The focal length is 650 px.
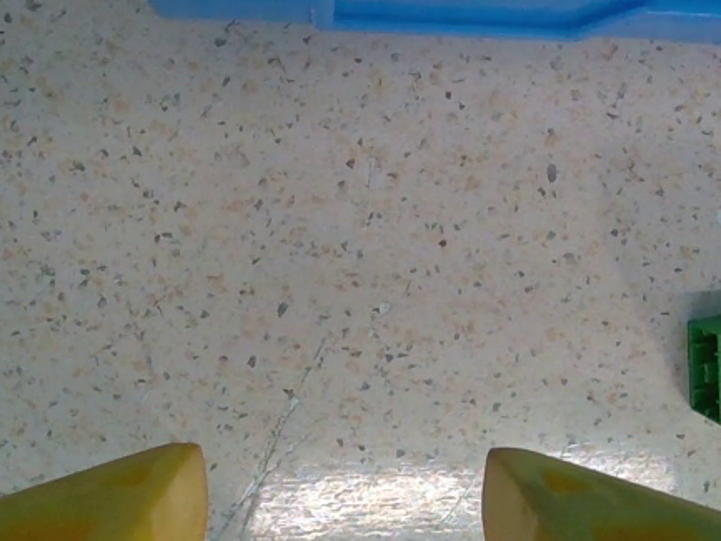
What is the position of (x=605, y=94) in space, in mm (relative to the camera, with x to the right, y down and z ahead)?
(77, -56, 206)

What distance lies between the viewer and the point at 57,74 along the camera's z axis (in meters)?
0.180

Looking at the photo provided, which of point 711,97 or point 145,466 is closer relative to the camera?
point 145,466

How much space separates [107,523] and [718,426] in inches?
8.77

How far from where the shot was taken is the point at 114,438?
0.651ft

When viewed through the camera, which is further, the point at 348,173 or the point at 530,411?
the point at 530,411

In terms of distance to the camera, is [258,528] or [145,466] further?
[258,528]

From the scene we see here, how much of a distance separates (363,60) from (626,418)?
14.7 cm

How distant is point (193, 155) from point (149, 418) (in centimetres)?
8.2

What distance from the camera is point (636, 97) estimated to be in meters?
0.207

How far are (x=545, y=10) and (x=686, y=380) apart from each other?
13.8cm

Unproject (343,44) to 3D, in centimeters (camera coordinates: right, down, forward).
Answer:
(-0.5, -6.8, 19.1)

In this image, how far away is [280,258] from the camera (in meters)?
0.198

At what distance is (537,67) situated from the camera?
0.201 meters

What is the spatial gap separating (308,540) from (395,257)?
0.316 ft

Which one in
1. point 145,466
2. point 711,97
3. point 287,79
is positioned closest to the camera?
point 145,466

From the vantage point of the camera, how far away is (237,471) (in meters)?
0.206

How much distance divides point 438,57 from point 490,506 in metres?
0.143

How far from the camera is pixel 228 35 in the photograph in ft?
0.609

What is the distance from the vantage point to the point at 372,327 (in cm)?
20.6

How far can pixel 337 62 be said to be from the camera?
0.628 ft

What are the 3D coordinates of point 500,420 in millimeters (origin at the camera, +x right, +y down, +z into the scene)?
(46, 49, 217)

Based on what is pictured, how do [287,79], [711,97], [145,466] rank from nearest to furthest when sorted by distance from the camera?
[145,466] → [287,79] → [711,97]
